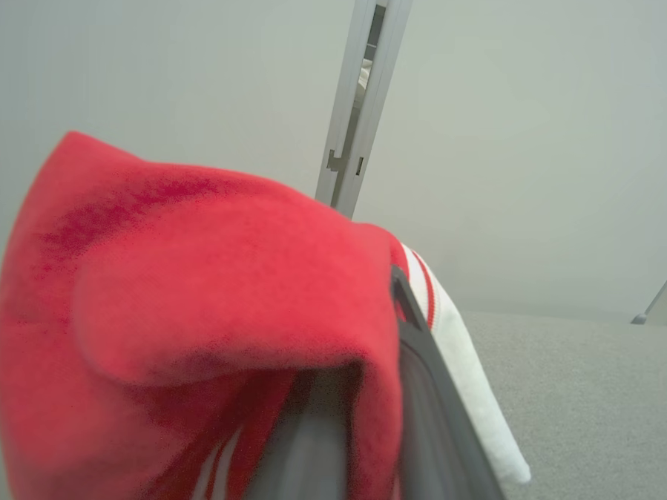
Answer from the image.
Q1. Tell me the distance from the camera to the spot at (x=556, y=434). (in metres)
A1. 0.325m

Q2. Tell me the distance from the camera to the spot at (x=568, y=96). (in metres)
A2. 0.660m

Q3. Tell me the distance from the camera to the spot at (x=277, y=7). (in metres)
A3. 0.568m

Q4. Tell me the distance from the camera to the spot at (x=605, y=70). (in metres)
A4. 0.643m

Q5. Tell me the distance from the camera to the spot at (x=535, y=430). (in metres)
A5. 0.327m

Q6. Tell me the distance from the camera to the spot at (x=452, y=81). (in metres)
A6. 0.633m

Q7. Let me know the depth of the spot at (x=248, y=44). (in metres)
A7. 0.586m

